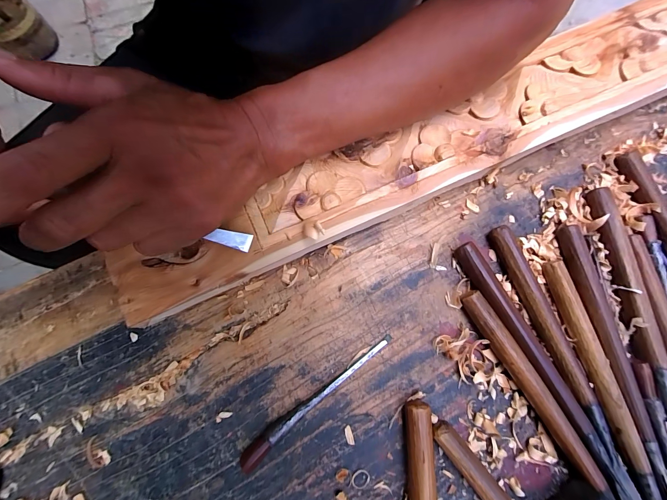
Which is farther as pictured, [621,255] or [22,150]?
[621,255]

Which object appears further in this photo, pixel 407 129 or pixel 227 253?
pixel 407 129

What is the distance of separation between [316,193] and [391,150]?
3.01 inches

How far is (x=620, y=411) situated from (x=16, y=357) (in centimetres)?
47.9

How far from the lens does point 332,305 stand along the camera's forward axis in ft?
0.821

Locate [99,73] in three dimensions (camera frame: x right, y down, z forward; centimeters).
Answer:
(-13.3, -10.0, 16.7)

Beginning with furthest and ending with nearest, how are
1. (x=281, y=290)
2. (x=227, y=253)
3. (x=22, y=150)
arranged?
(x=281, y=290) → (x=227, y=253) → (x=22, y=150)

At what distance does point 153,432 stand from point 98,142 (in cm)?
21.3

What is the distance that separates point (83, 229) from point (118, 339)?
135 mm

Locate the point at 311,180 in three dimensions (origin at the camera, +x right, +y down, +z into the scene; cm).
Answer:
(-1.9, -5.9, 24.9)

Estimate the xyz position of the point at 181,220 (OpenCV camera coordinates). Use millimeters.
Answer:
(-88, -17, 170)

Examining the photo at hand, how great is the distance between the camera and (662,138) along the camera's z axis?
0.288 metres

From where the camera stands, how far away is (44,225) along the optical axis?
0.142m

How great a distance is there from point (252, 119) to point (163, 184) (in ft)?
0.274

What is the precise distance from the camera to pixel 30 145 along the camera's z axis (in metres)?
0.127

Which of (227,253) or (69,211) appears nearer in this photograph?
(69,211)

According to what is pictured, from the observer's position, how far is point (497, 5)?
0.651 ft

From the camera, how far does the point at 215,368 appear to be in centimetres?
23.7

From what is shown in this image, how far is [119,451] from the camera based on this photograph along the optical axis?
0.732ft

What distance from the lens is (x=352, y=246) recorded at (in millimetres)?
262

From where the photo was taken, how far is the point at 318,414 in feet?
0.756

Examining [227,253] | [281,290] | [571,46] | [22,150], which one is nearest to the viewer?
[22,150]

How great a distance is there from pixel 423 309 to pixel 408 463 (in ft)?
0.376
